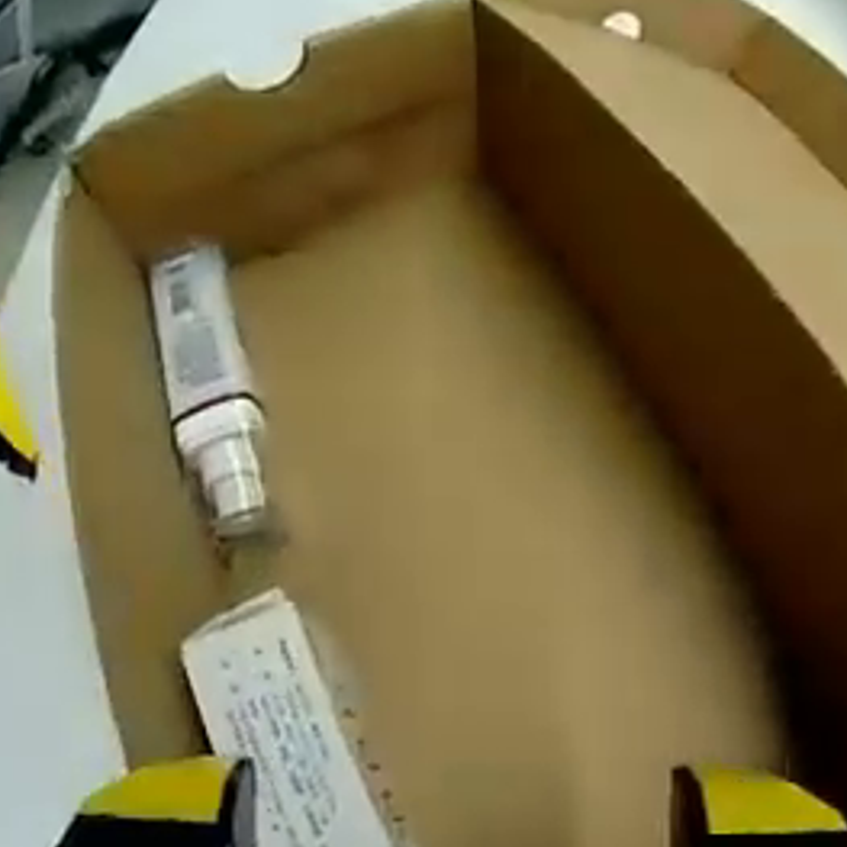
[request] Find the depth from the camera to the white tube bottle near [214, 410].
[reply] 20.0 centimeters.
